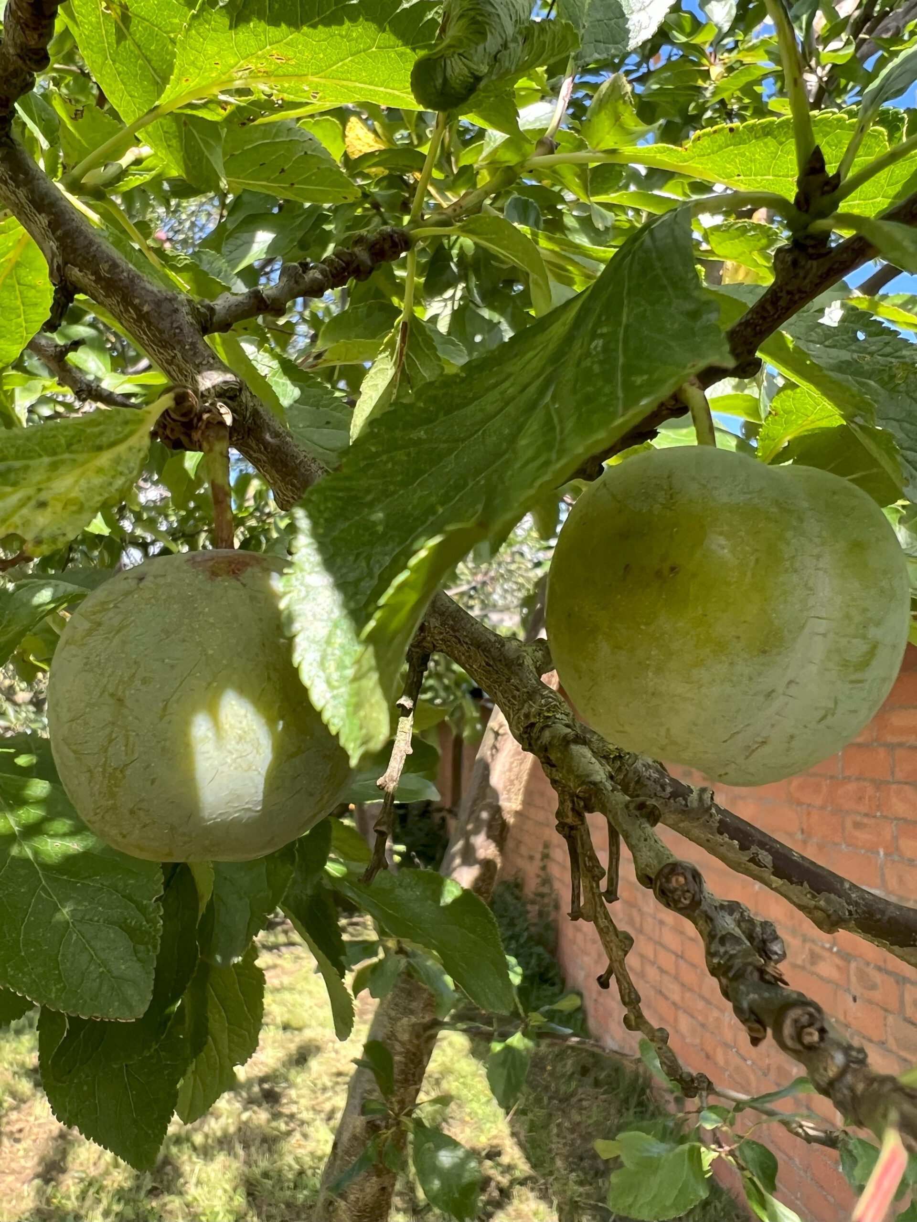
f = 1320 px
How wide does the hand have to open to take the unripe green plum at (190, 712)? about 0.042 metres
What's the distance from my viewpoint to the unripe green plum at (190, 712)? about 0.174 metres
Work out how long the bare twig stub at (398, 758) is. about 0.042 metres
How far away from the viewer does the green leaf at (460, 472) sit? about 0.148 metres
